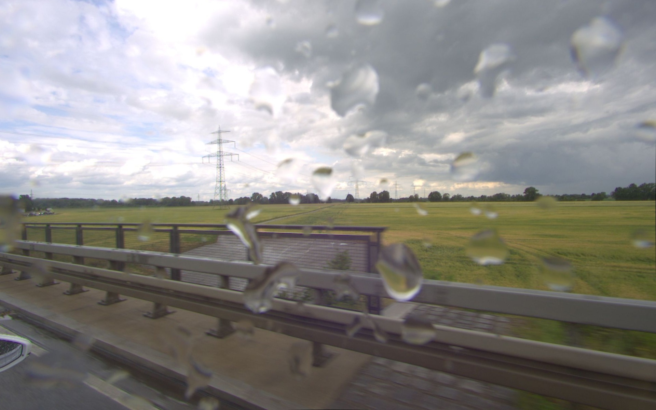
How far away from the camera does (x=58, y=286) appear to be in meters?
6.48

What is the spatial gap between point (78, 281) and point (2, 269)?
589cm

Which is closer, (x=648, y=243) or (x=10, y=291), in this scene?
(x=10, y=291)

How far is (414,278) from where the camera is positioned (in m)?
22.1

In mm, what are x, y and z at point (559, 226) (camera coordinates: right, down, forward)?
(43585, 2639, 63207)

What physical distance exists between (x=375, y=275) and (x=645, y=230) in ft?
174

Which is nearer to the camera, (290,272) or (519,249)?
(290,272)

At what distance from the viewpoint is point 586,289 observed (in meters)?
18.7

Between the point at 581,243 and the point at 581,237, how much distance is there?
649 centimetres

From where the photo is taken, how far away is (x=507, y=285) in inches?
779

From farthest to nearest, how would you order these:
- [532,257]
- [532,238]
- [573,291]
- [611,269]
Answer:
[532,238], [532,257], [611,269], [573,291]

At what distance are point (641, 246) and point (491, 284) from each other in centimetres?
2695

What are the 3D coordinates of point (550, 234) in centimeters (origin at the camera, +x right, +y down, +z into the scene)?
(3208, 317, 4845)

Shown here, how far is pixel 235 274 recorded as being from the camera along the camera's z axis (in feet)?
98.6

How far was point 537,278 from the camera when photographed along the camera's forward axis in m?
21.2

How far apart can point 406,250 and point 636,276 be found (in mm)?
17578

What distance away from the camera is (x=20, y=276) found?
24.5 ft

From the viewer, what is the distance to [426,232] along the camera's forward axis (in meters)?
55.4

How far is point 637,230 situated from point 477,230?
2343 centimetres

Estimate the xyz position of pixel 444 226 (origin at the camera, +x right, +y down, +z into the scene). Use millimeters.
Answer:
(23187, 2829, 67014)

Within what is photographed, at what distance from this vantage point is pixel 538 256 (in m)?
30.2

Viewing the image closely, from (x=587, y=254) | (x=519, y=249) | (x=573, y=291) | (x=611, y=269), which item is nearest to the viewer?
(x=573, y=291)

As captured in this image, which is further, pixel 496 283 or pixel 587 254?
pixel 587 254
